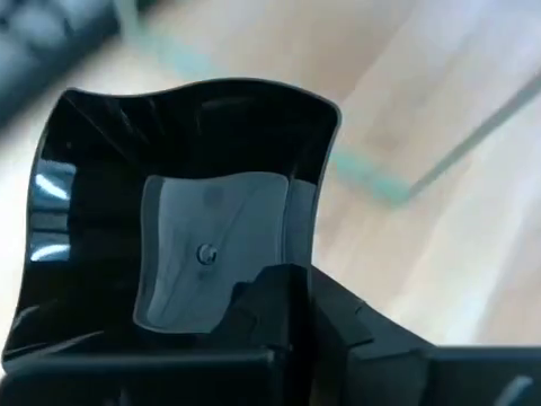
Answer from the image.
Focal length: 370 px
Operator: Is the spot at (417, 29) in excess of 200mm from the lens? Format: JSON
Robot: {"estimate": true}
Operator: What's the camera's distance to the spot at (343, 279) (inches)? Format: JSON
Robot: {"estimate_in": 8.2}
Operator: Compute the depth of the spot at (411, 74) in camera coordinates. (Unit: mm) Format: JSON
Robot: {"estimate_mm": 266}
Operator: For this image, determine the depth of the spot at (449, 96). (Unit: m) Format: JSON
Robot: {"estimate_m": 0.263}
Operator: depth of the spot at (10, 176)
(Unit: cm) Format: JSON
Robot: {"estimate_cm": 20.5}
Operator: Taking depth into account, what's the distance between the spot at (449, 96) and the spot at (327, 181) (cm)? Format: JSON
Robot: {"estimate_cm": 11.4}
